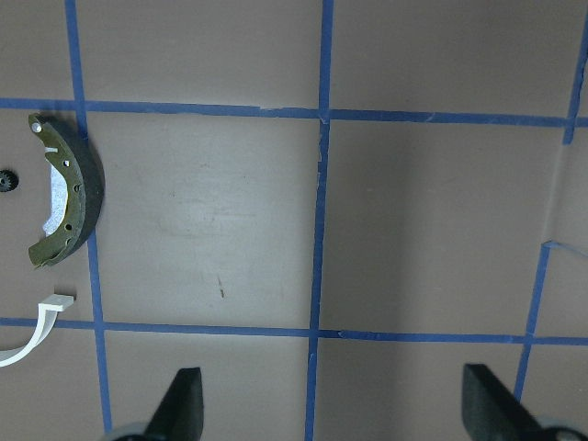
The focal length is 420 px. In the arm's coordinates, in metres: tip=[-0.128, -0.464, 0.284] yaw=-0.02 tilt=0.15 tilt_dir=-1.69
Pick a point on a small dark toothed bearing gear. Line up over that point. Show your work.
Small dark toothed bearing gear: pixel (9, 179)
Where the gripper would land: (312, 208)
Error right in the image ~ -0.304 m
Error up in the image ~ 0.033 m
Image right, in the arm's axes = (cos(yaw), sin(yaw)) = (cos(-0.02), sin(-0.02)) = (1.000, -0.020)
Image up, in the arm's axes = (-sin(yaw), cos(yaw)) = (0.020, 1.000)
Move = error right * image right + error up * image up = -0.304 * (1.000, -0.020) + 0.033 * (0.020, 1.000) = (-0.303, 0.039) m
New position = tip + move = (-0.128, -0.464) + (-0.303, 0.039) = (-0.431, -0.425) m
Distance to move = sqrt((-0.303)**2 + 0.039**2) = 0.305 m
Lined up before moving (within 0.02 m)? 0.305 >= 0.02, so no
